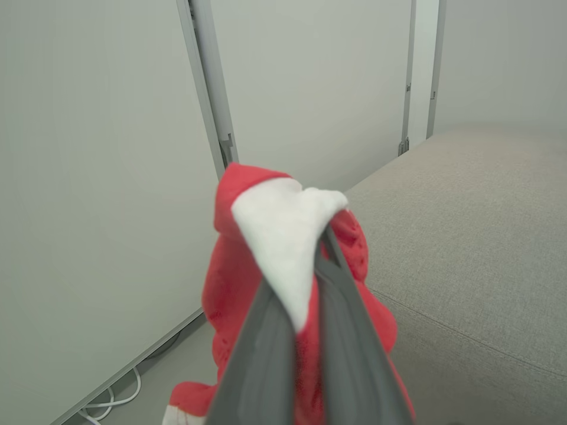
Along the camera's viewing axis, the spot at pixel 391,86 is 1285 millimeters out.
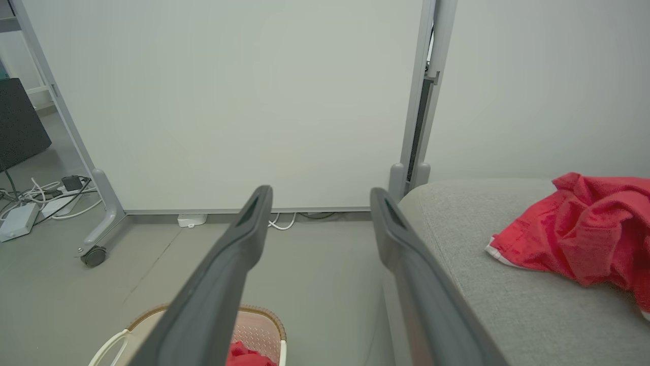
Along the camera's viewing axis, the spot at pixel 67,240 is 840 millimeters out.
